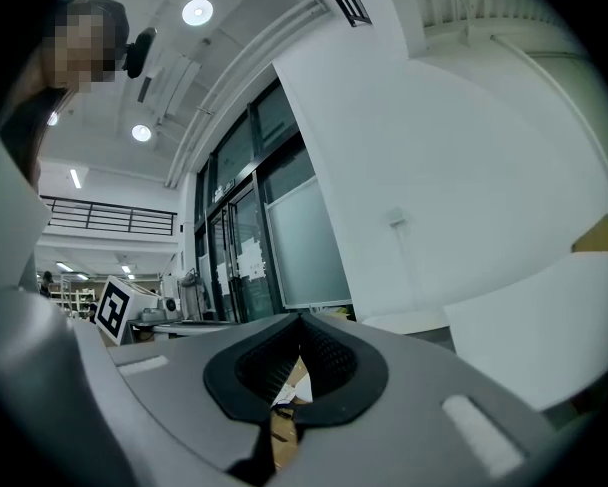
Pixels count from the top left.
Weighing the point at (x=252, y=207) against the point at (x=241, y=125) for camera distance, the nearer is the point at (x=252, y=207).
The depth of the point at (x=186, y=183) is 3.45 m.
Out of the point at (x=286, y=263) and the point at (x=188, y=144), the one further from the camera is the point at (x=188, y=144).
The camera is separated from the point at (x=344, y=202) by 0.91 m.
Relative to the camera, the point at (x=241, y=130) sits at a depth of 2.61 m.
